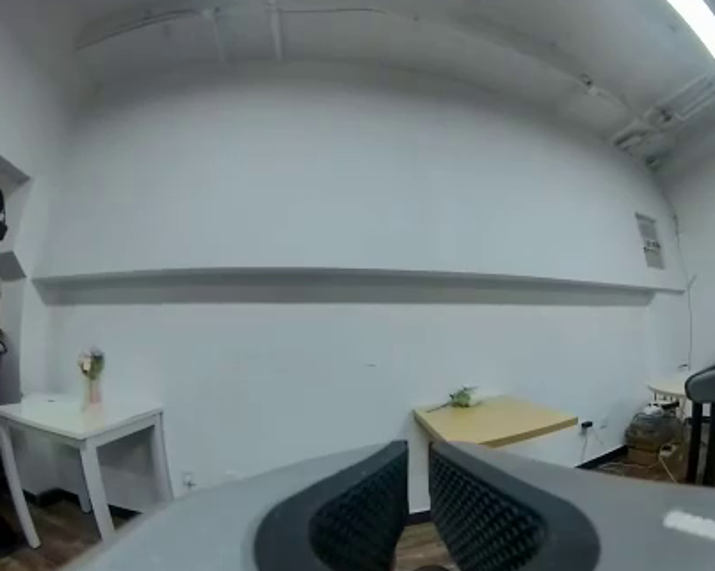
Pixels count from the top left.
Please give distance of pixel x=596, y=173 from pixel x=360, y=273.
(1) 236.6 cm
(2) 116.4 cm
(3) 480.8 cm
1

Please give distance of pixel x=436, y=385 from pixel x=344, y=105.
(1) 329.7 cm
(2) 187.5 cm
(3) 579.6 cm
2

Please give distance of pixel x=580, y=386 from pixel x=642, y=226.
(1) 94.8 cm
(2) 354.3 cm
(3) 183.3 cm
3

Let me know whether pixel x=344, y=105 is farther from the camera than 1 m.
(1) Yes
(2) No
1

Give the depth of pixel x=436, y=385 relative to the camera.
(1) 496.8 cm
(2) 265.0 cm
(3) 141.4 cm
3

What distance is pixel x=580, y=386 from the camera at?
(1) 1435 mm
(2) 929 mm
1

